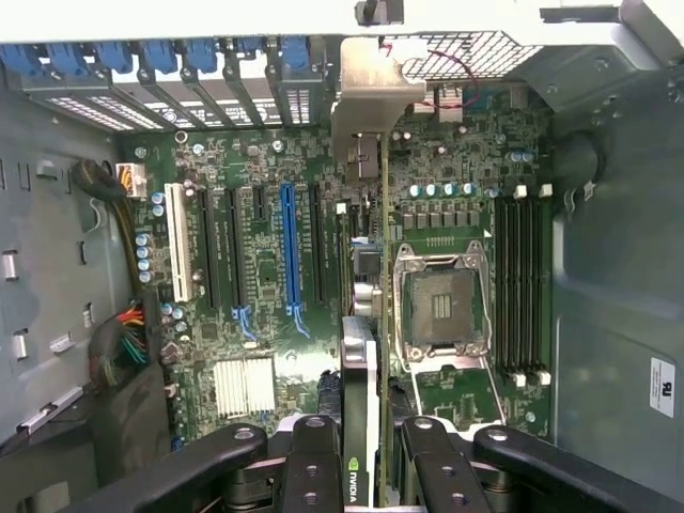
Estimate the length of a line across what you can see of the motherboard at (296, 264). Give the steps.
True size ≈ 31.7 cm
Edge pixels: (137, 267), (549, 260)
Size in pixels = sqrt((549 - 137)^2 + (267 - 260)^2) = 412 px
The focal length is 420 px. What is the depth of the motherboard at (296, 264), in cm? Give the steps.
Depth = focal length * true size / size in pixels = 420 * 31.7 / 412 = 32.3 cm
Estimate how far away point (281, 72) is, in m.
0.204
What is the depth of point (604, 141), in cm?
26.9
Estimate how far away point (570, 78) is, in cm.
23.5
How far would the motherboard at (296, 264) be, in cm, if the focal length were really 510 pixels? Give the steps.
Depth = focal length * true size / size in pixels = 510 * 31.7 / 412 = 39.2 cm
